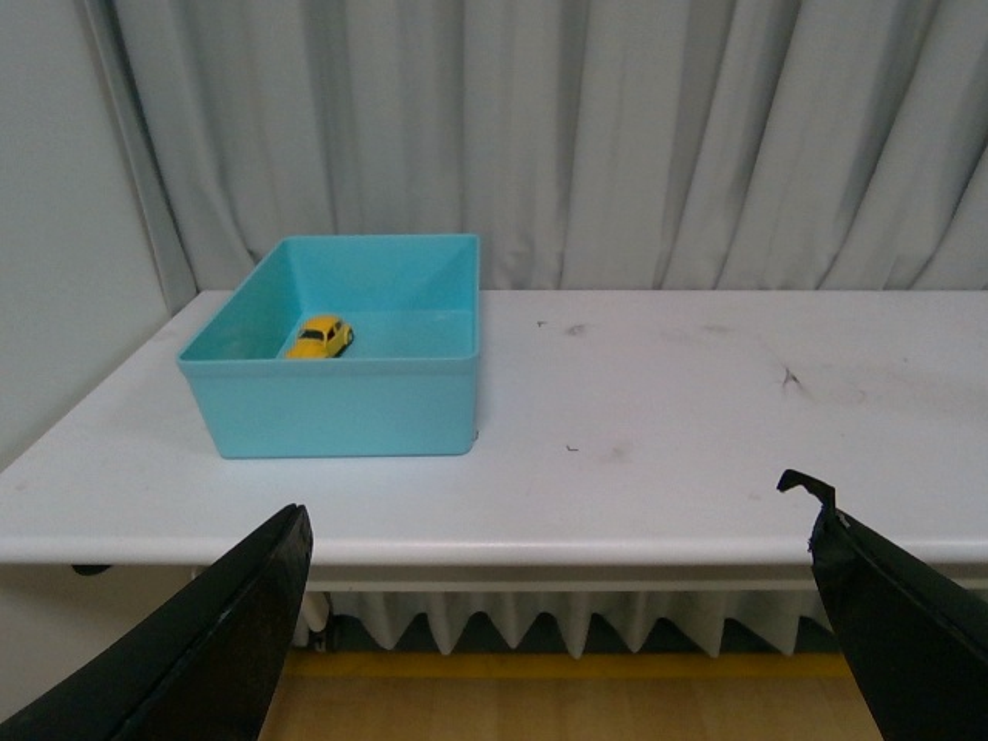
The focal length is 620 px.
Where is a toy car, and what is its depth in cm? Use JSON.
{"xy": [324, 335], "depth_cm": 64.2}
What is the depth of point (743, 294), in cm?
82.8
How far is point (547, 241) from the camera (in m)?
0.73
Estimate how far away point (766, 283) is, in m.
0.76
